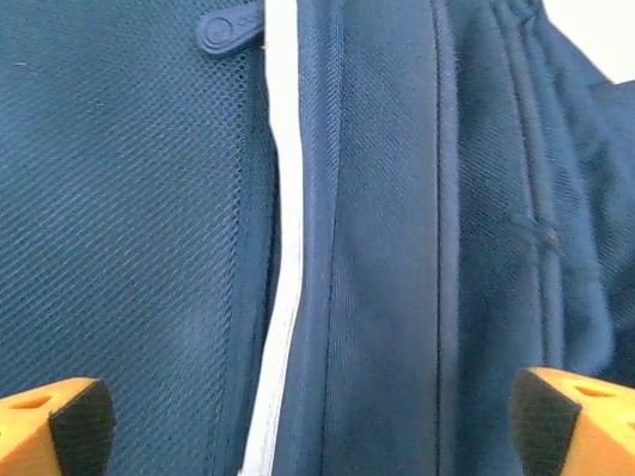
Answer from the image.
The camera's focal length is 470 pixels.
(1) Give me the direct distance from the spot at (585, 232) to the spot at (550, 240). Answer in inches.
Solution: 0.7 inches.
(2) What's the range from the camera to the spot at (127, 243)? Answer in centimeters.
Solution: 12.5 centimeters.
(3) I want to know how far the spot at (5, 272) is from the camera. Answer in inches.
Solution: 4.8 inches.
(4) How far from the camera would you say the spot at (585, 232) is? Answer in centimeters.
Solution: 13.0 centimeters.
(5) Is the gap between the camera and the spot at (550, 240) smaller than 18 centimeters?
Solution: Yes.
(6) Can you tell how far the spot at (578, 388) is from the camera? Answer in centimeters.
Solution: 8.2 centimeters.
